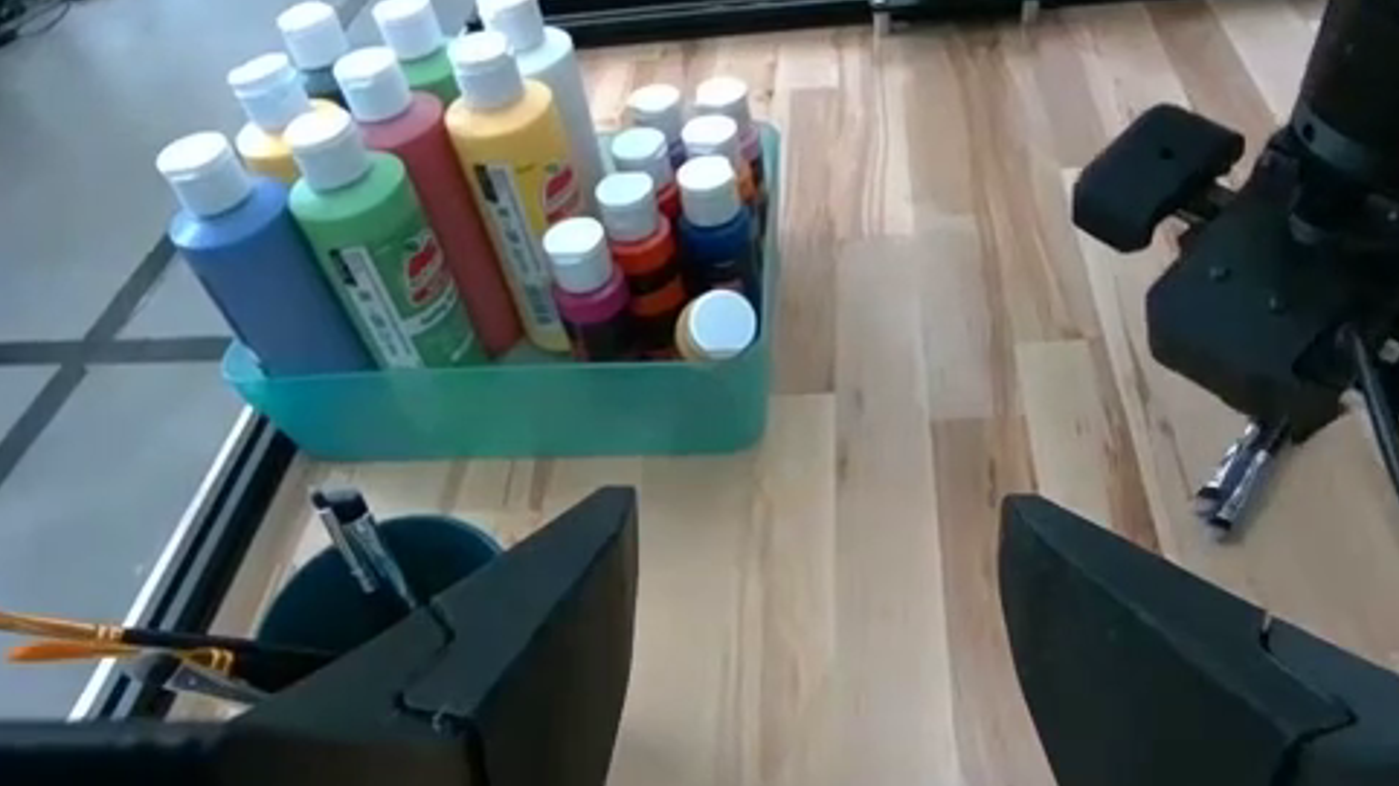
Q1. Which horizontal direction in the frame leads the blue bottle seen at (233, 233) to the translucent green tray seen at (538, 404)?
A1. Right

Q2. Does the translucent green tray seen at (538, 404) need to move down or up in the image so that it reaches the blue bottle?
A2. Up

Q3. Does the blue bottle measure more than 6cm in width? (yes/no)
A3. No

